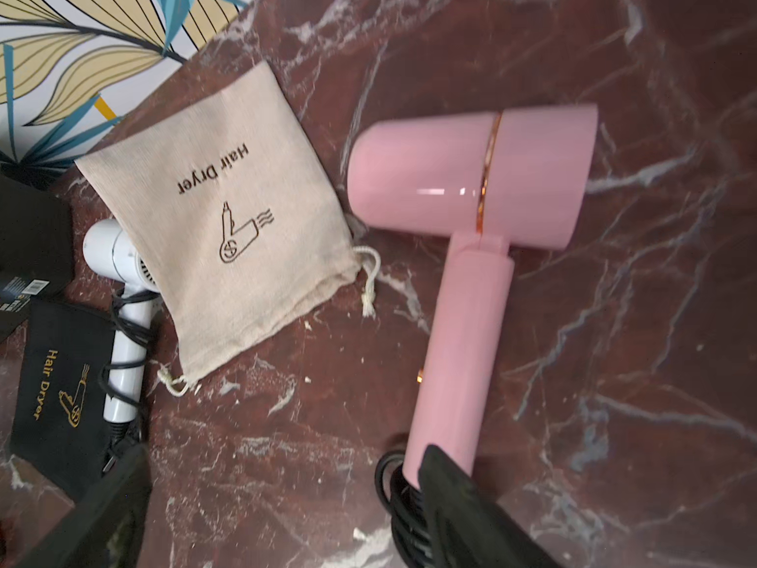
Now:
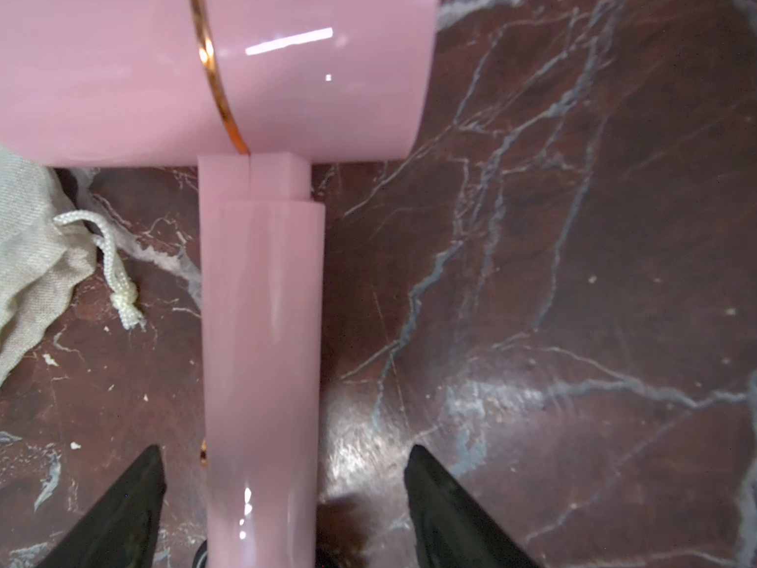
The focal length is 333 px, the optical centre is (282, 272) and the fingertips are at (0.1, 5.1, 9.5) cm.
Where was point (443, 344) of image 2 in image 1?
[580, 367]
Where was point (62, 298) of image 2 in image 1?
[332, 291]
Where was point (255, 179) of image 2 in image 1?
[481, 242]
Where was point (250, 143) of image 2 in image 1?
[484, 228]
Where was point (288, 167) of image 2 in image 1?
[500, 241]
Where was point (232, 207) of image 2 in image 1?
[469, 251]
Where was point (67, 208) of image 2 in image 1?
[353, 245]
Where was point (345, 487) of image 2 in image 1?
[492, 449]
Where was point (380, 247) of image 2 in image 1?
[540, 300]
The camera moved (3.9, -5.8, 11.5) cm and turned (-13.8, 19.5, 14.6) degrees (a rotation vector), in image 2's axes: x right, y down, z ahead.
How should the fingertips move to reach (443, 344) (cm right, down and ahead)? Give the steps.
Match in image 1: (580, 367)
Lens distortion: small
Without the rotation = (580, 367) rotated by (13.8, -19.5, -14.6) degrees = (419, 225)
Shift in y = 225 - 344 = -119 px
Pixels from centre = 225 - 272 = -47 px
Depth = (focal length * move down - pixels from centre * move ahead) / shift = (333 * (-5.8) - (-47) * 11.5) / (-119) = (-1931.4 - (-540.5)) / (-119) = -1390.9 / (-119) = 11.7 cm
Right of the camera = (x - centre x) * depth / focal length = (443 - 282) * 11.7 / 333 = 5.7 cm
Down from the camera = (y - centre y) * depth / focal length = (344 - 272) * 11.7 / 333 = 2.5 cm
Offset = (right, down, depth) - fingertips = (5.7, 2.5, 11.7) - (0.1, 5.1, 9.5) = (5.6, -2.6, 2.2) cm
Would closing now pinch that exact spot? no
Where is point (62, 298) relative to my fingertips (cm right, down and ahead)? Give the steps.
Match in image 1: (332, 291)
Lens distortion: small
Without the rotation = (332, 291) rotated by (13.8, -19.5, -14.6) degrees = (211, 211)
Shift in x = 211 - 62 = 149 px
Pixels from centre = 211 - 282 = -71 px
Depth = (focal length * move right - pixels from centre * move ahead) / shift = (333 * 3.9 - (-71) * 11.5) / 149 = (1298.7 - (-816.5)) / 149 = 2115.2 / 149 = 14.2 cm
Right of the camera = (x - centre x) * depth / focal length = (62 - 282) * 14.2 / 333 = -9.4 cm
Down from the camera = (y - centre y) * depth / focal length = (298 - 272) * 14.2 / 333 = 1.1 cm
Offset = (right, down, depth) - fingertips = (-9.4, 1.1, 14.2) - (0.1, 5.1, 9.5) = (-9.5, -4.0, 4.7) cm
Would closing now pinch that exact spot? no
